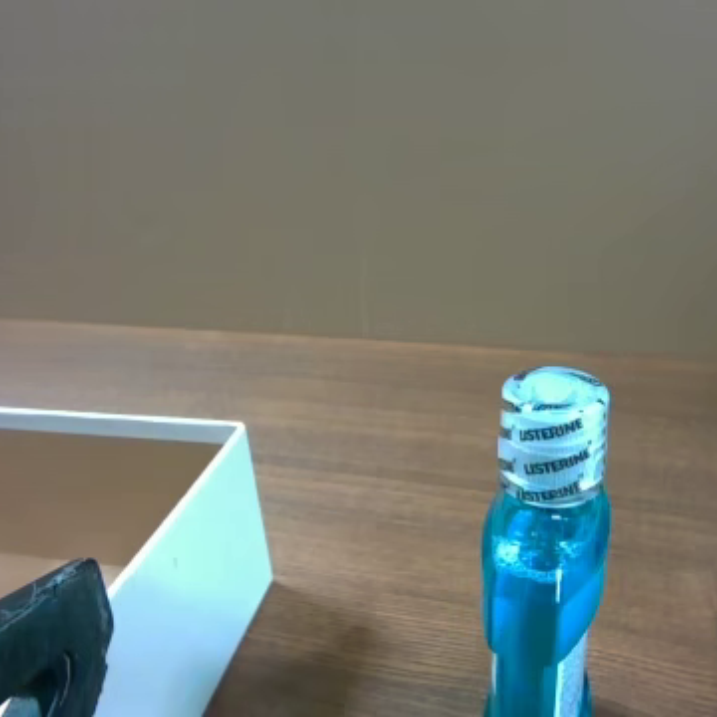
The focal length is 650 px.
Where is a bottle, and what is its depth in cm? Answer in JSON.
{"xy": [548, 518], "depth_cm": 18.6}
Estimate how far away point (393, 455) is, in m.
0.47
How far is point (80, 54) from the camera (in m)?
0.59
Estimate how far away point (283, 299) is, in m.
0.66
